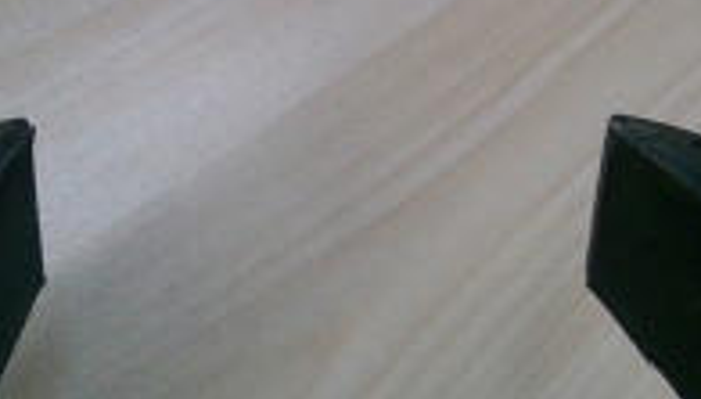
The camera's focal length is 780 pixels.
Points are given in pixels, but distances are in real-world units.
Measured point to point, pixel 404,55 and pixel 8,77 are 8.1 centimetres apart.
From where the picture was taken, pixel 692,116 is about 19.0 centimetres away.
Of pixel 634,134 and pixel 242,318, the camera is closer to pixel 634,134.
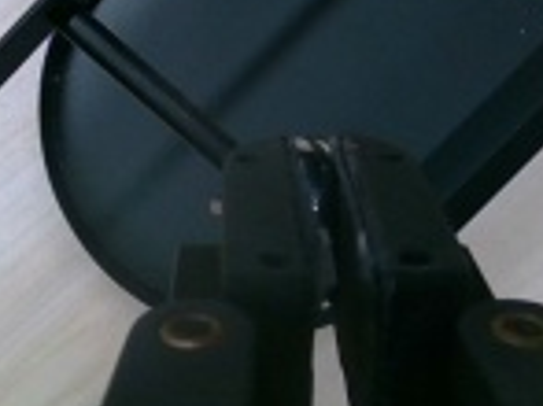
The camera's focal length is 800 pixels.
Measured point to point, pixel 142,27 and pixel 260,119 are 5.5 centimetres apart.
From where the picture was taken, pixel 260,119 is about 29.8 centimetres away.
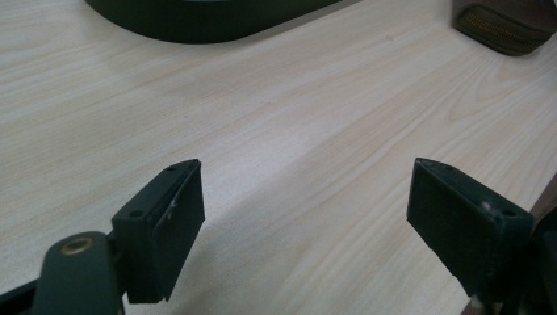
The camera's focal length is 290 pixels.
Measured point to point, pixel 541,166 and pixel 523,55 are 12.5 centimetres apart.
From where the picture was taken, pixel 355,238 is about 14.4 centimetres away.
